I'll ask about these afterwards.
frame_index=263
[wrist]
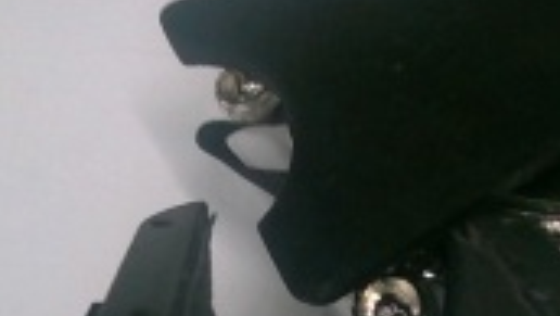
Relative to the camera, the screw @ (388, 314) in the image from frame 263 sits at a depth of 9 cm.
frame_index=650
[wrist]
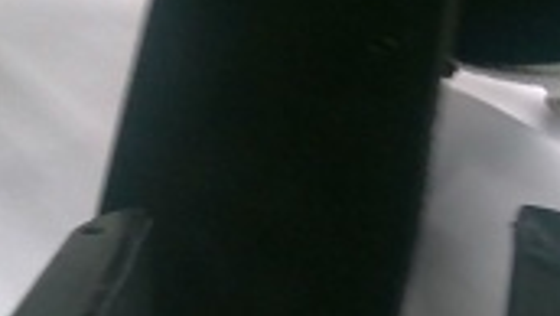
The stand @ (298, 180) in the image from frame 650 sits 12 cm from the camera.
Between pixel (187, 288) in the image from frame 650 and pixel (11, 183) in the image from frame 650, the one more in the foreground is pixel (187, 288) in the image from frame 650.
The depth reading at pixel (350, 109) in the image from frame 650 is 12 cm.
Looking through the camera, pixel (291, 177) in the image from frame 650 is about 12 cm away.
